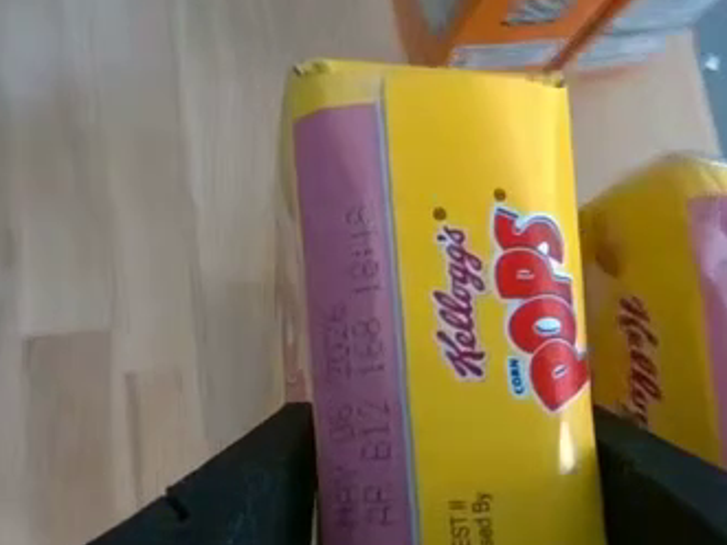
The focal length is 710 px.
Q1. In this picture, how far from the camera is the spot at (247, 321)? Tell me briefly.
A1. The camera is 20.6 cm from the spot at (247, 321).

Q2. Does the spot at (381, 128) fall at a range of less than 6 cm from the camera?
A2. nope

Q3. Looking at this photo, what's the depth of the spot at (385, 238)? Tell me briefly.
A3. I'd say 9.0 cm.

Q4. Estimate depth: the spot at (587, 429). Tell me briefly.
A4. About 8.7 cm from the camera.

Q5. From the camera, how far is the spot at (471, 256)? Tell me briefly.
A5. The spot at (471, 256) sits about 9.0 cm away.

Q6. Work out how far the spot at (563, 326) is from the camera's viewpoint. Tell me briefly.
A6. The depth is 8.9 cm.

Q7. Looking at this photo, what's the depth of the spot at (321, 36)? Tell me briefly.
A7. Roughly 23.8 cm.

